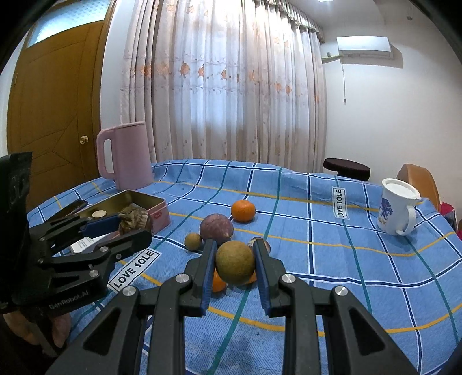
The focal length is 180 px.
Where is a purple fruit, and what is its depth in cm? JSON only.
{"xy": [216, 227], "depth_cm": 24.7}
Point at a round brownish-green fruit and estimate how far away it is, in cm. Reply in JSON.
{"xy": [235, 262], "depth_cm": 9.9}
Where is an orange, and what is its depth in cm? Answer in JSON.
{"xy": [243, 211], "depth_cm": 32.6}
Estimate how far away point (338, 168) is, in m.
1.722
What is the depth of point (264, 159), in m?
1.632
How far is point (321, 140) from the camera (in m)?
2.150
